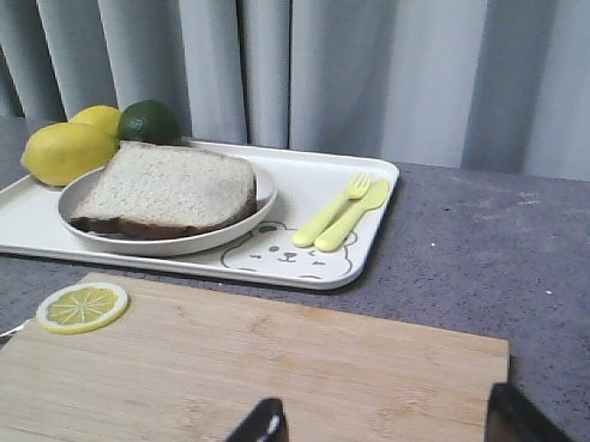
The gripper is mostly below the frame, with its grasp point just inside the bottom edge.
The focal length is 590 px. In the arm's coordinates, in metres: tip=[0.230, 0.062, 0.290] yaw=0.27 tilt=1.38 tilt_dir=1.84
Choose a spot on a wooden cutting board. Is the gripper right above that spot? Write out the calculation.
Wooden cutting board: pixel (113, 410)
Where the gripper would land: below the image
Offset right in the image ≈ -0.160 m
Offset up in the image ≈ 0.170 m
Image right, in the arm's axes = (cos(yaw), sin(yaw)) = (cos(0.27), sin(0.27)) = (0.964, 0.267)
Image up, in the arm's axes = (-sin(yaw), cos(yaw)) = (-0.267, 0.964)
Move = offset right × image right + offset up × image up = -0.160 × (0.964, 0.267) + 0.170 × (-0.267, 0.964) = (-0.200, 0.121) m
Target = tip + move = (0.230, 0.062) + (-0.200, 0.121) = (0.030, 0.183) m
Distance to move = √((-0.200)² + 0.121²) = 0.234 m
Lined up (within 0.02 m)? 0.234 ≥ 0.02, so no
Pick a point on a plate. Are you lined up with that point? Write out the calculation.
Plate: pixel (104, 242)
Where the gripper would land: below the image
Offset right in the image ≈ -0.229 m
Offset up in the image ≈ 0.341 m
Image right, in the arm's axes = (cos(yaw), sin(yaw)) = (cos(0.27), sin(0.27)) = (0.964, 0.267)
Image up, in the arm's axes = (-sin(yaw), cos(yaw)) = (-0.267, 0.964)
Move = offset right × image right + offset up × image up = -0.229 × (0.964, 0.267) + 0.341 × (-0.267, 0.964) = (-0.312, 0.268) m
Target = tip + move = (0.230, 0.062) + (-0.312, 0.268) = (-0.082, 0.330) m
Distance to move = √((-0.312)² + 0.268²) = 0.411 m
Lined up (within 0.02 m)? 0.411 ≥ 0.02, so no
